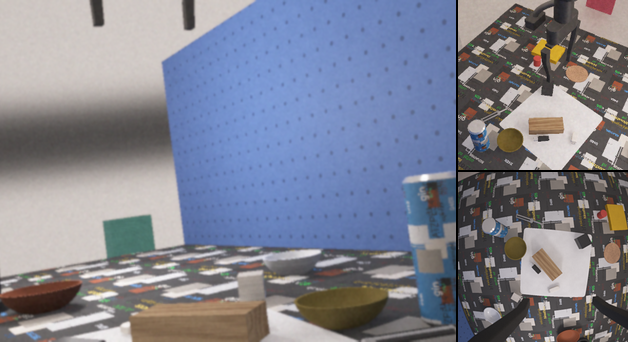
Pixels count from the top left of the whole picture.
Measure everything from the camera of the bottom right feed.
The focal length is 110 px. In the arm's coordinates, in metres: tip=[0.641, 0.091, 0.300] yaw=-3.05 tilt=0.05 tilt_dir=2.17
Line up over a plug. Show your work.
Plug: at (535, 268)
Going straight down, the gripper lands at: (550, 268)
Gap right in the image ~ -0.058 m
Gap up in the image ~ -0.003 m
Image right, in the arm's axes = (cos(yaw), sin(yaw)) = (cos(-3.05), sin(-3.05)) = (-0.996, -0.091)
Image up, in the arm's axes = (-sin(yaw), cos(yaw)) = (0.091, -0.996)
Move = gap right * image right + gap up * image up = -0.058 * (-0.996, -0.091) + (-0.003) * (0.091, -0.996) = (0.057, 0.008) m
New position = tip + move = (0.641, 0.091) + (0.057, 0.008) = (0.698, 0.099) m
Length of the move = sqrt(0.057**2 + 0.008**2) = 0.058 m
Lined up to begin with (within 0.02 m)? 0.058 >= 0.02, so no
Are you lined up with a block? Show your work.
Block: at (547, 264)
Going straight down, the gripper lands at: (550, 268)
Gap right in the image ~ -0.013 m
Gap up in the image ~ 0.014 m
Image right, in the arm's axes = (cos(yaw), sin(yaw)) = (cos(-3.05), sin(-3.05)) = (-0.996, -0.091)
Image up, in the arm's axes = (-sin(yaw), cos(yaw)) = (0.091, -0.996)
Move = gap right * image right + gap up * image up = -0.013 * (-0.996, -0.091) + 0.014 * (0.091, -0.996) = (0.014, -0.013) m
New position = tip + move = (0.641, 0.091) + (0.014, -0.013) = (0.655, 0.078) m
Length of the move = sqrt(0.014**2 + (-0.013)**2) = 0.019 m
Lined up (within 0.02 m)? 0.019 < 0.02, so yes
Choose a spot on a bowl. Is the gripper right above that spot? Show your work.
Bowl: at (515, 248)
Going straight down, the gripper lands at: (550, 268)
Gap right in the image ~ -0.141 m
Gap up in the image ~ 0.076 m
Image right, in the arm's axes = (cos(yaw), sin(yaw)) = (cos(-3.05), sin(-3.05)) = (-0.996, -0.091)
Image up, in the arm's axes = (-sin(yaw), cos(yaw)) = (0.091, -0.996)
Move = gap right * image right + gap up * image up = -0.141 * (-0.996, -0.091) + 0.076 * (0.091, -0.996) = (0.147, -0.063) m
New position = tip + move = (0.641, 0.091) + (0.147, -0.063) = (0.788, 0.028) m
Length of the move = sqrt(0.147**2 + (-0.063)**2) = 0.160 m
Lined up (within 0.02 m)? 0.160 >= 0.02, so no
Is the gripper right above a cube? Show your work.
Cube: at (583, 241)
Going straight down, the gripper lands at: (550, 268)
Gap right in the image ~ 0.123 m
Gap up in the image ~ 0.103 m
Image right, in the arm's axes = (cos(yaw), sin(yaw)) = (cos(-3.05), sin(-3.05)) = (-0.996, -0.091)
Image up, in the arm's axes = (-sin(yaw), cos(yaw)) = (0.091, -0.996)
Move = gap right * image right + gap up * image up = 0.123 * (-0.996, -0.091) + 0.103 * (0.091, -0.996) = (-0.113, -0.114) m
New position = tip + move = (0.641, 0.091) + (-0.113, -0.114) = (0.528, -0.023) m
Length of the move = sqrt((-0.113)**2 + (-0.114)**2) = 0.161 m
Lined up (within 0.02 m)? 0.161 >= 0.02, so no
